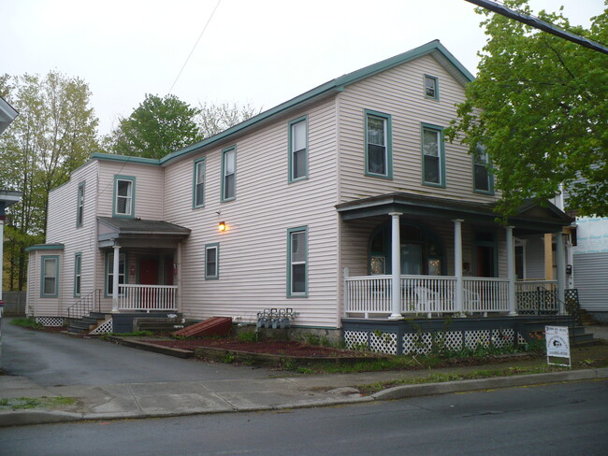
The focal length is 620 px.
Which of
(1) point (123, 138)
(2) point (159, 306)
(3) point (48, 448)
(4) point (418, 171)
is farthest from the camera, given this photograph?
(1) point (123, 138)

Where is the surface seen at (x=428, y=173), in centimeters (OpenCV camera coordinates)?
(375, -164, 1861)

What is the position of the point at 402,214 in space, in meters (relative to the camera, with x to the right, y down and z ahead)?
(2.44, -0.34, 15.36)

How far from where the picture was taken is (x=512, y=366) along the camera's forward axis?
13.9 m

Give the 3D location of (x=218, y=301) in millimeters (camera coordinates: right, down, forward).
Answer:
(-2936, 2519, 21281)

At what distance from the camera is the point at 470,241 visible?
1939 cm

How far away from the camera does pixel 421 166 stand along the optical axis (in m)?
18.3

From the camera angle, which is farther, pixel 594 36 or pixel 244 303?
pixel 244 303

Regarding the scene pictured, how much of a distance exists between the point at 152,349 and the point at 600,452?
43.4 feet

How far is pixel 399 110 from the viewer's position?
18.1m

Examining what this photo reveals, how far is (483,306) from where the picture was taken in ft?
56.0

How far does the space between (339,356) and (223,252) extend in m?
8.11

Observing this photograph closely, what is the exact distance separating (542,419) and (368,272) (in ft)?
28.2

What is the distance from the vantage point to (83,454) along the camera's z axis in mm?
6633

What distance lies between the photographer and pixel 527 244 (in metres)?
27.5

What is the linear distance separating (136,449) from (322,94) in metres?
11.9

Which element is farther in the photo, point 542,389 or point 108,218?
point 108,218

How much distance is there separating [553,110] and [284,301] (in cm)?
879

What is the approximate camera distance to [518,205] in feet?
52.1

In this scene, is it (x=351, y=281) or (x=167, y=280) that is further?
(x=167, y=280)

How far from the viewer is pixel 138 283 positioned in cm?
2491

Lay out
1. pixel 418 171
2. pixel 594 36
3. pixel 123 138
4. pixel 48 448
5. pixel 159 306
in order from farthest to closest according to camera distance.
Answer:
pixel 123 138 > pixel 159 306 > pixel 418 171 > pixel 594 36 > pixel 48 448

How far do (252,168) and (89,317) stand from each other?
9.01 m
